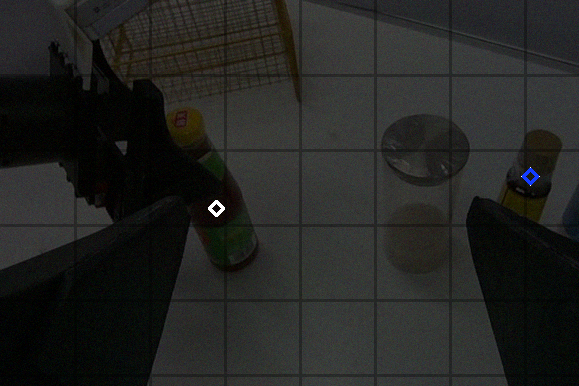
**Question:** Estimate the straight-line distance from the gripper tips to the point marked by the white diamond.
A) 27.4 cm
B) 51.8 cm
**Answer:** A

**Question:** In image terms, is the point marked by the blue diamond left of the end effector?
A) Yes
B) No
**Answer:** B

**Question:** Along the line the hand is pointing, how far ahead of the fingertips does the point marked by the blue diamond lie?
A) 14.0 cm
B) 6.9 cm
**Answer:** A

